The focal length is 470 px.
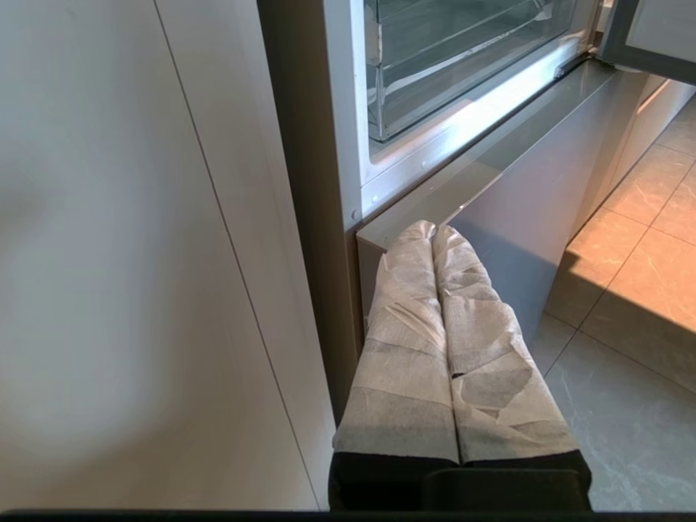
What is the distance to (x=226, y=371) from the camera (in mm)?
426

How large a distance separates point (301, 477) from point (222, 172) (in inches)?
19.49

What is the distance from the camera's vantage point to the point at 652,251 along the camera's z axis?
144.1cm

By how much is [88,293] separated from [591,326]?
50.69 inches

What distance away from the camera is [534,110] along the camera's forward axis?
616 mm

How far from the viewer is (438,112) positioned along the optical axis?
51.2 cm

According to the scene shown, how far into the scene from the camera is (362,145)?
41.9 cm

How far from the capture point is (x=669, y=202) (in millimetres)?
1599

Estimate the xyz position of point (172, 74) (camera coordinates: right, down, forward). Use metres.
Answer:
(-0.097, -0.104, 0.272)

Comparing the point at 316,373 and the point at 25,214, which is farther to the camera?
the point at 316,373

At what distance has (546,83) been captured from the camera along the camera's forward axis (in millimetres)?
655

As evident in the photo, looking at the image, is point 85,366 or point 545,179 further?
point 545,179

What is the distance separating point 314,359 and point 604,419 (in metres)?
0.884

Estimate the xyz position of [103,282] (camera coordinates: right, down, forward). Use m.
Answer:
(-0.149, 0.013, 0.301)

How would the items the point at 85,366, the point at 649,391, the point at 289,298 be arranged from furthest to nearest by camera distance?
the point at 649,391 > the point at 289,298 > the point at 85,366

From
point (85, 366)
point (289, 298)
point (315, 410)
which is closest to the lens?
point (85, 366)

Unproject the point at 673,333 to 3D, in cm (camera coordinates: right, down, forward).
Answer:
(90.8, 20.1, 123.0)

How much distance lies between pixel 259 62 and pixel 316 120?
0.068 metres

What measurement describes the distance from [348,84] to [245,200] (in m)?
0.120

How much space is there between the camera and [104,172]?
26.9cm

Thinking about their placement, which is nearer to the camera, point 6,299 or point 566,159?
point 6,299

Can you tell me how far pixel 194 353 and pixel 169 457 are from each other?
0.120 metres

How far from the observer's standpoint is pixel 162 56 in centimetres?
26.4
